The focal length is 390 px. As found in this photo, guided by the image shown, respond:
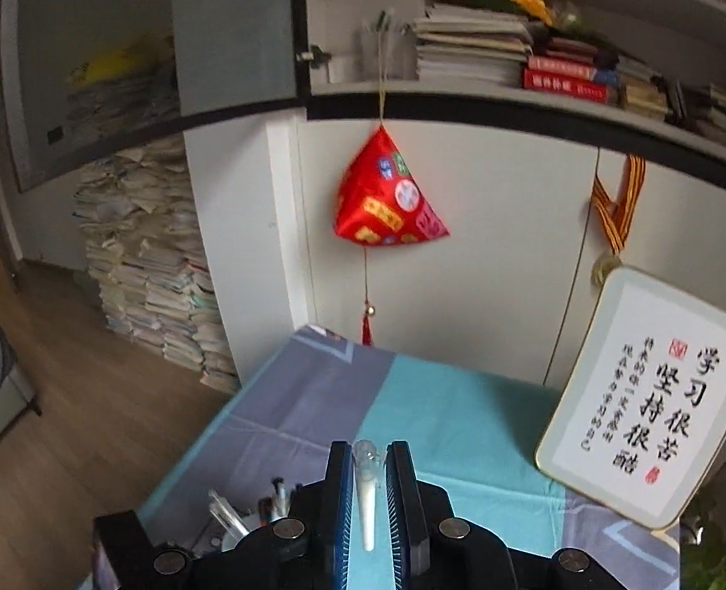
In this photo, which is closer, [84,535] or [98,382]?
[84,535]

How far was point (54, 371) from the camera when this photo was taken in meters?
1.33

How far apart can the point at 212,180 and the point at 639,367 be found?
0.80 m

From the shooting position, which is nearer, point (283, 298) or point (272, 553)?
point (272, 553)

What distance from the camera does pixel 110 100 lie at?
98.7 cm

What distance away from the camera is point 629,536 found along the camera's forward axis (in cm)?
28.3

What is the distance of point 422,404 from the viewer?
1.569ft

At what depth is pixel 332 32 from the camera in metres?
0.64

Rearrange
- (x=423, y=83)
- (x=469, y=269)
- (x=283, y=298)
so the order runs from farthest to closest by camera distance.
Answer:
(x=283, y=298), (x=469, y=269), (x=423, y=83)

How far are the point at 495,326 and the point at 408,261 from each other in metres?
0.20

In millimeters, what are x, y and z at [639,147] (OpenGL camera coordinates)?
(421, 247, -466)

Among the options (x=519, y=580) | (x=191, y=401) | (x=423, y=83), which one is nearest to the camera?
(x=519, y=580)

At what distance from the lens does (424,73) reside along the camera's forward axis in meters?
0.60

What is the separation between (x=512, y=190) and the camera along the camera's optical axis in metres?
0.58

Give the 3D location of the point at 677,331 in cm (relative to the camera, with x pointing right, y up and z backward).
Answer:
(30.8, -2.3, -29.2)

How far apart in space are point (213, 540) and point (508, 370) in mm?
624

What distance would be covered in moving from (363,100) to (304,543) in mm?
686

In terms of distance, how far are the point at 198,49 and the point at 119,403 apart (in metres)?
1.17

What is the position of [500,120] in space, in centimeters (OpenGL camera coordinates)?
(21.3, 28.2, -55.1)

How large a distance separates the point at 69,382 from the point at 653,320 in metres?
1.82

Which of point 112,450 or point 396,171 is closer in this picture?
point 396,171

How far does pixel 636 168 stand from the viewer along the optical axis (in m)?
0.47

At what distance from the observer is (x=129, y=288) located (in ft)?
4.30
